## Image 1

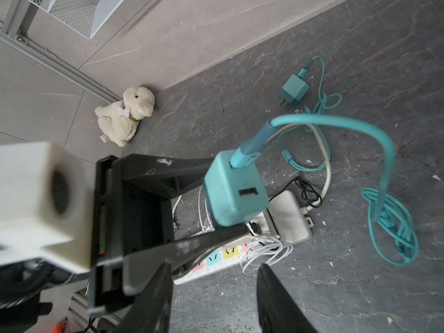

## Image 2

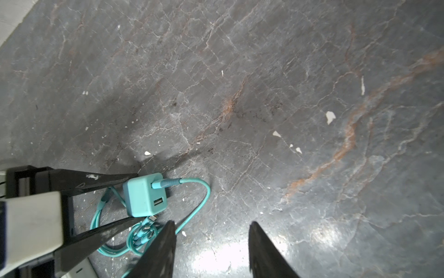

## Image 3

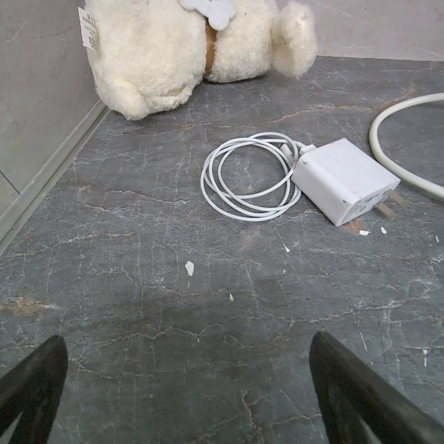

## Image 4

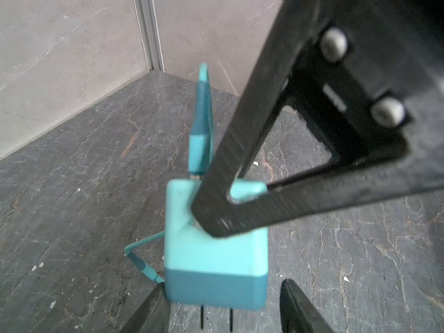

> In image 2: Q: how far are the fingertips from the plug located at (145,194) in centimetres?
10.2
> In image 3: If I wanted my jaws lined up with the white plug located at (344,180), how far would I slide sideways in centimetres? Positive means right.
+11.1
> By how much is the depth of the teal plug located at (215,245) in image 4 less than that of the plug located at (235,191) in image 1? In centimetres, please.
3.4
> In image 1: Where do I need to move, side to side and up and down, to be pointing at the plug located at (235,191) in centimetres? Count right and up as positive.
+1.3, +2.1
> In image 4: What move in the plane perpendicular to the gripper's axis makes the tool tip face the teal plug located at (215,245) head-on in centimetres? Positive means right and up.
-0.3, +3.0
